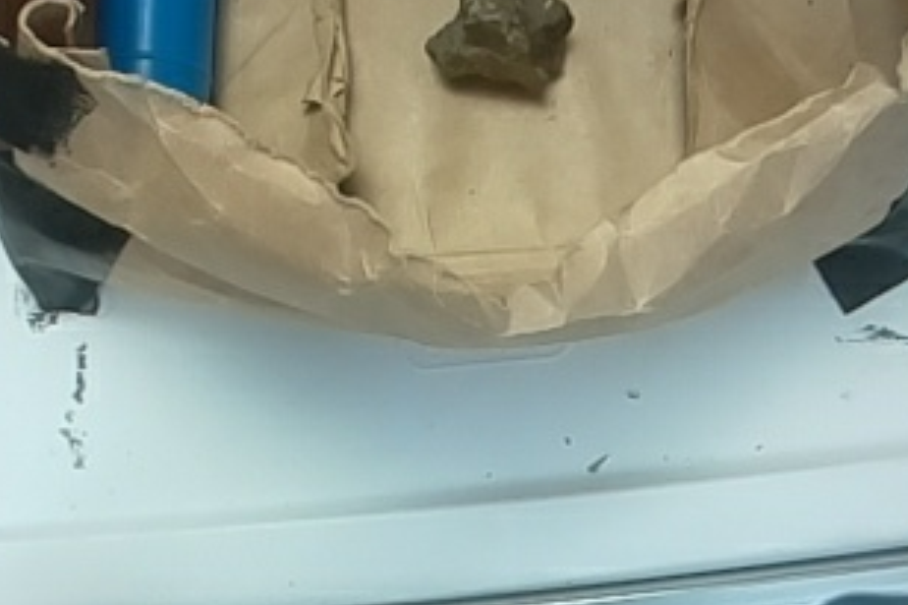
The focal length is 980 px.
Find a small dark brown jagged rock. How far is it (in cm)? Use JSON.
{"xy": [505, 25], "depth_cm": 26.8}
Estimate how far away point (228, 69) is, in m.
0.287
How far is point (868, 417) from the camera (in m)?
0.277
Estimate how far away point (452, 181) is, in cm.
28.5
